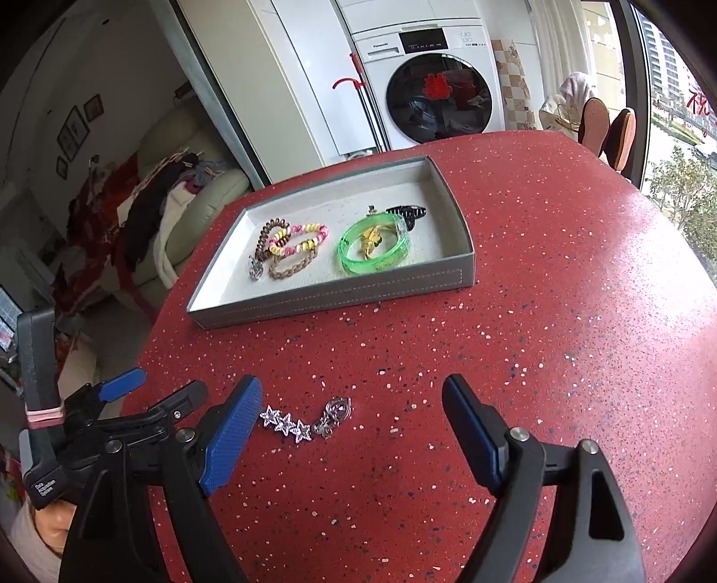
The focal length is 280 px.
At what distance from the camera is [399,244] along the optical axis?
9.34 inches

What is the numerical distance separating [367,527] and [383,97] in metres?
1.373

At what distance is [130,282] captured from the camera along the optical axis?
103.0 cm

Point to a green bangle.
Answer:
(374, 251)

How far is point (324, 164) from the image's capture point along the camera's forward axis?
3.443 ft

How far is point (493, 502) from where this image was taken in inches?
4.46

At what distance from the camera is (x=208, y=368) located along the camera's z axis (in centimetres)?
25.4

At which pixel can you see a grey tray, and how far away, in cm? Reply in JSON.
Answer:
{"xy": [331, 301], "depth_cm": 23.6}

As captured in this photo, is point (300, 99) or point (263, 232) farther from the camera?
point (300, 99)

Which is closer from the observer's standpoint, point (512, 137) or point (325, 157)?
point (512, 137)

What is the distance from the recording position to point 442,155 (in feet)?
1.267

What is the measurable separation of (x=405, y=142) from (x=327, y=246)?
1.146m

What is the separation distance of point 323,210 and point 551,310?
307 mm

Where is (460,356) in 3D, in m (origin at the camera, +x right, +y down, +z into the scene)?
(0.076, 0.035, 0.181)

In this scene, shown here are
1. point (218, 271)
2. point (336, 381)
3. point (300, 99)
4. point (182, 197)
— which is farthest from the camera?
point (182, 197)

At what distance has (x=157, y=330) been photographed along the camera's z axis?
34.2 cm

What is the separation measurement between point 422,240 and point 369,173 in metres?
0.149

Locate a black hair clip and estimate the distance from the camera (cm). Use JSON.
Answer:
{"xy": [405, 211], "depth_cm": 27.4}

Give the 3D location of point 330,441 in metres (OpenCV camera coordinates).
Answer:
(-0.014, 0.092, 0.172)

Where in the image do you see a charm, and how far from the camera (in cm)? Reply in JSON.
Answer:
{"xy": [301, 432], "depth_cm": 17.6}

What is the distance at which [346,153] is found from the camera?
4.191 feet
